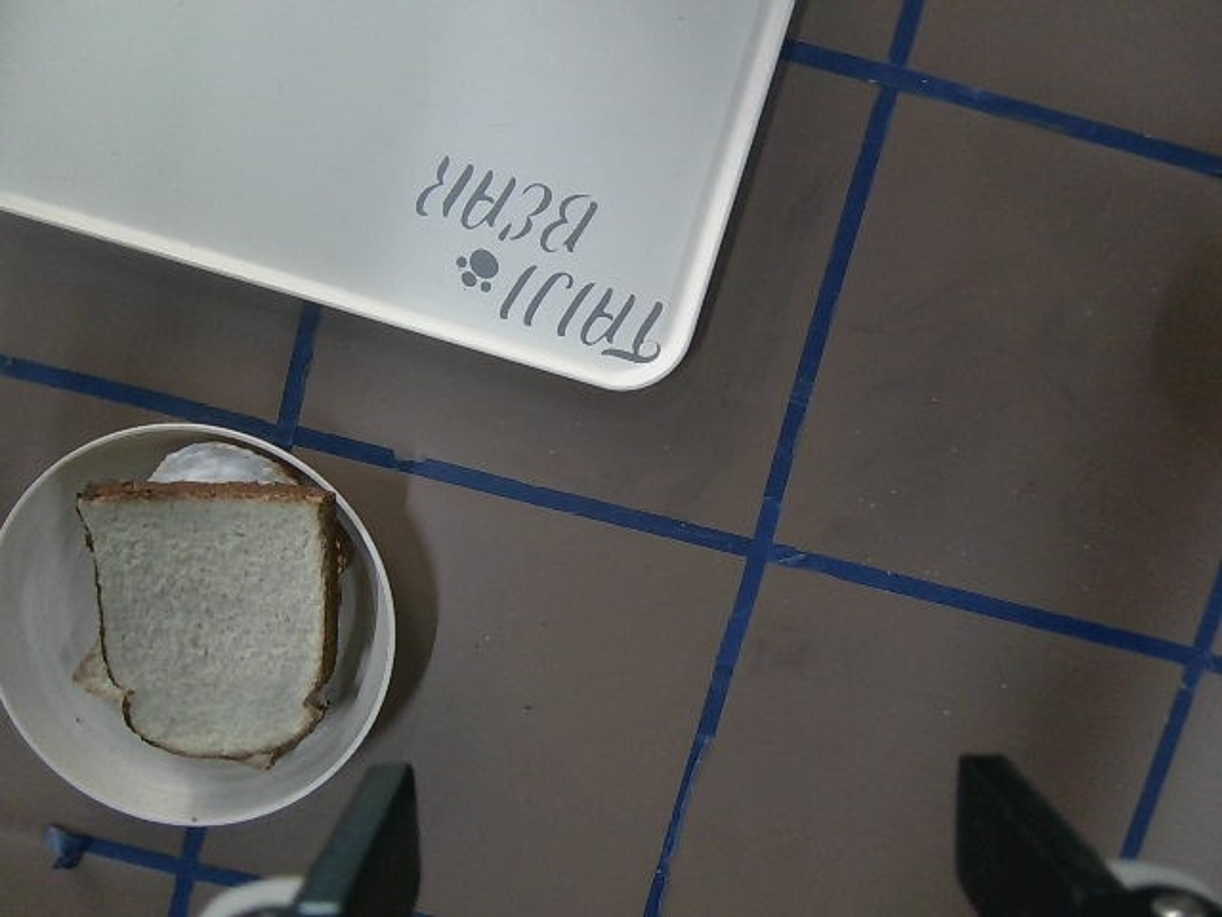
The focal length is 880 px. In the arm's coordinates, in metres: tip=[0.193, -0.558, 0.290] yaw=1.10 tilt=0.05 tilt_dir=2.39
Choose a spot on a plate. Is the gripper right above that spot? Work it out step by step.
Plate: pixel (79, 734)
Going straight down, the gripper lands at: (634, 547)
Gap right in the image: about -0.283 m
Gap up in the image: about -0.090 m
Image right, in the arm's axes = (cos(yaw), sin(yaw)) = (cos(1.10), sin(1.10)) = (0.454, 0.891)
Image up, in the arm's axes = (-sin(yaw), cos(yaw)) = (-0.891, 0.454)
Move = gap right * image right + gap up * image up = -0.283 * (0.454, 0.891) + (-0.090) * (-0.891, 0.454) = (-0.048, -0.293) m
New position = tip + move = (0.193, -0.558) + (-0.048, -0.293) = (0.145, -0.851) m
Distance to move = sqrt((-0.048)^2 + (-0.293)^2) = 0.297 m
Lined up (within 0.02 m)? 0.297 >= 0.02, so no
